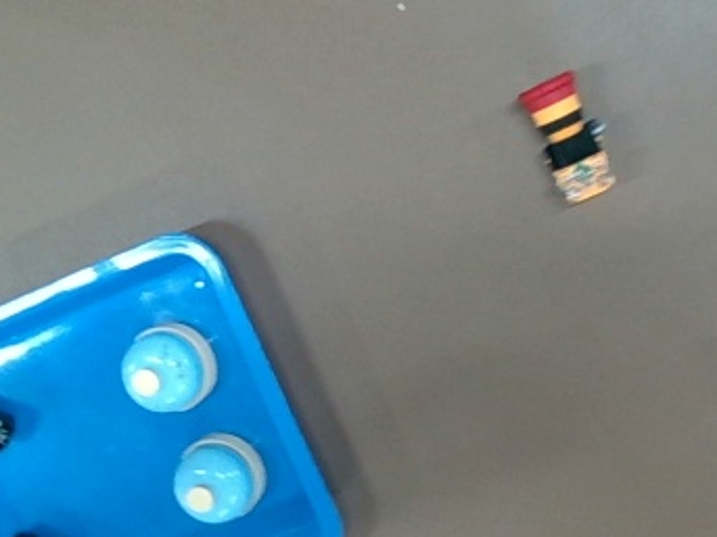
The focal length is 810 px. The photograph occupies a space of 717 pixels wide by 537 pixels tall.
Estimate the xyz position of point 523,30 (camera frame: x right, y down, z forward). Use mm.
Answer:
(105, -152, 509)

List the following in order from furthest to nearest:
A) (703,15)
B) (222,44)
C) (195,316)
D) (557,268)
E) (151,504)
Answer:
(151,504) > (195,316) > (222,44) > (557,268) > (703,15)

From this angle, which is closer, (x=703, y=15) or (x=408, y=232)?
(x=703, y=15)

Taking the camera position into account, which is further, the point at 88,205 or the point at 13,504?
the point at 13,504

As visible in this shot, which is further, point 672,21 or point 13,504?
point 13,504

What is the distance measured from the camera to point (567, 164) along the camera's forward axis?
1.605 feet

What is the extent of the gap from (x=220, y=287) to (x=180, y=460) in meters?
0.141

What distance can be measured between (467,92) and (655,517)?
322 mm

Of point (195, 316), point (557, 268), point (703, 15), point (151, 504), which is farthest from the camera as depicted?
point (151, 504)

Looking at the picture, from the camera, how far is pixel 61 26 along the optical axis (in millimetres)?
599

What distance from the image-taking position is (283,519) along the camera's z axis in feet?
2.054

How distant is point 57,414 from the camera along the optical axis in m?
0.660

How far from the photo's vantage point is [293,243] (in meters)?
0.582

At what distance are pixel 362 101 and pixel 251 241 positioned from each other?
128mm

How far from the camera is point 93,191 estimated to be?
2.025 ft

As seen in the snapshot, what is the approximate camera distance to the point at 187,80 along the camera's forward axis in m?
0.581

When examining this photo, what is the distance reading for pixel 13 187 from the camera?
24.98 inches

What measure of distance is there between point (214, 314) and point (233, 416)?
0.261 ft

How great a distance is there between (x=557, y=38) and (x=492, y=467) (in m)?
0.299

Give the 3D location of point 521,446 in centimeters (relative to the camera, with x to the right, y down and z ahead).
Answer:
(11.6, 12.6, 56.2)

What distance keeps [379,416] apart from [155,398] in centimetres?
15.7

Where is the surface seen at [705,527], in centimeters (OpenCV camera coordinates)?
(24.3, 18.3, 53.4)

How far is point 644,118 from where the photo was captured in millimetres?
497
